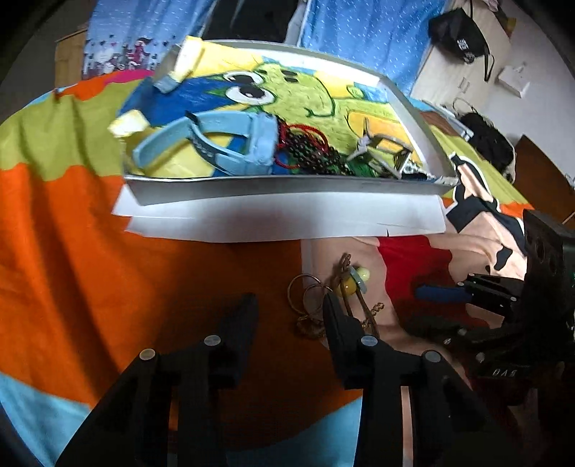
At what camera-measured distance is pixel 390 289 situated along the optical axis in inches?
7.21

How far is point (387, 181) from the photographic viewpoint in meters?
0.168

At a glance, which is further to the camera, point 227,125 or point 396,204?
point 396,204

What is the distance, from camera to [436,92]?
88.1cm

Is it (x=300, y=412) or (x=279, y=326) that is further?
(x=279, y=326)

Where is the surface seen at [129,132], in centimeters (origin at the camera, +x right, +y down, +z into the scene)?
(-10.2, -7.0, 10.1)

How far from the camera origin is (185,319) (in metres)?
0.101

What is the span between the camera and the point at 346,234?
0.600ft

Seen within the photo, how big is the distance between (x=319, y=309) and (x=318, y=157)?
12.4cm

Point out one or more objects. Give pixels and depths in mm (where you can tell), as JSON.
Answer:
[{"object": "blue watch", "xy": [223, 140]}, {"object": "shallow grey tray", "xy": [288, 185], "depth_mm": 154}, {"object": "black bag", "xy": [456, 36]}]

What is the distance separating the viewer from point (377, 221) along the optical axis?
19.9 centimetres

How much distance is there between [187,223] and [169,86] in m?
0.168

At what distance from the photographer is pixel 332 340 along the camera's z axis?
8.6 cm

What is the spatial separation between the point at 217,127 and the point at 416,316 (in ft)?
0.711

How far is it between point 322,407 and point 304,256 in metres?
0.106

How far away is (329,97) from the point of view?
245mm

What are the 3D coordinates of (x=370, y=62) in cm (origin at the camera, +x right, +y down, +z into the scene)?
(38.8, -84.9, 72.9)

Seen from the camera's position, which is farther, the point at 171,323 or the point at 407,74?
the point at 407,74
